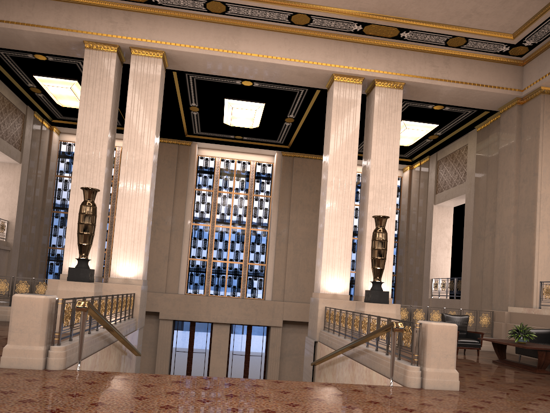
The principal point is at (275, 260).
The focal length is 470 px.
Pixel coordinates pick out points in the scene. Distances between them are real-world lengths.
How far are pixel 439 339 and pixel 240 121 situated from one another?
36.2 ft

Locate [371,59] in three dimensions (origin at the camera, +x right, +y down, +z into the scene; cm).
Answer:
(231, -482, 1136)

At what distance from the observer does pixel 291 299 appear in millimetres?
17741

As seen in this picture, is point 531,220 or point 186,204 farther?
point 186,204

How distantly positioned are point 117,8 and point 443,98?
8201 millimetres

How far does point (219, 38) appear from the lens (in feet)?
35.8

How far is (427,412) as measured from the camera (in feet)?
14.9

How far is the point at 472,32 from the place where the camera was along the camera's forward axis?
35.4 feet

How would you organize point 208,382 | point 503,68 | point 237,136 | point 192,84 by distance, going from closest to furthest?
point 208,382 → point 503,68 → point 192,84 → point 237,136

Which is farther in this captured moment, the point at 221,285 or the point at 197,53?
the point at 221,285

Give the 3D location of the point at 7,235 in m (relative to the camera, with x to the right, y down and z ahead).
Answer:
(-8.34, -0.80, 14.77)

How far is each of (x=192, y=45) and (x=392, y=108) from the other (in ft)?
16.3

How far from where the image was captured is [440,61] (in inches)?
456

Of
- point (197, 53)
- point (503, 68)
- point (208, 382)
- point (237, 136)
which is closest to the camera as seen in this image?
point (208, 382)

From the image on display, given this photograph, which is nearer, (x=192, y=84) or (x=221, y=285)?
(x=192, y=84)

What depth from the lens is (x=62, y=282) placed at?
8.84m

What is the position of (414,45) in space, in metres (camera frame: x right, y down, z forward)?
(3.39, -5.20, 11.47)

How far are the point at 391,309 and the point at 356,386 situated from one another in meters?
4.31

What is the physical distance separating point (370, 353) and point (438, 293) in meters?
10.1

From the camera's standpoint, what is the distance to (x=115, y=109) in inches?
436

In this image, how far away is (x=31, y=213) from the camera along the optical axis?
15984 millimetres

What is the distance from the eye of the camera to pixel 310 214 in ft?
59.1

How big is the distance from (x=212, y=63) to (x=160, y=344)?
32.1 ft
